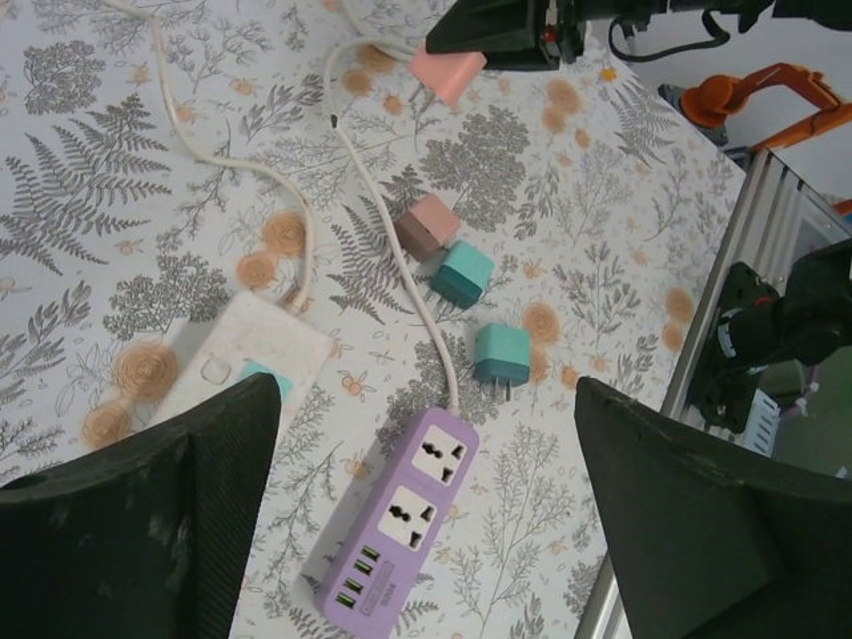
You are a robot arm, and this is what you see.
The sideways direction that takes the gripper toward the power strip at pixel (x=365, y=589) is left.
Vertical direction in the photo, the power strip to the teal adapter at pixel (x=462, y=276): up.
The gripper backs away from the teal adapter by moving to the left.
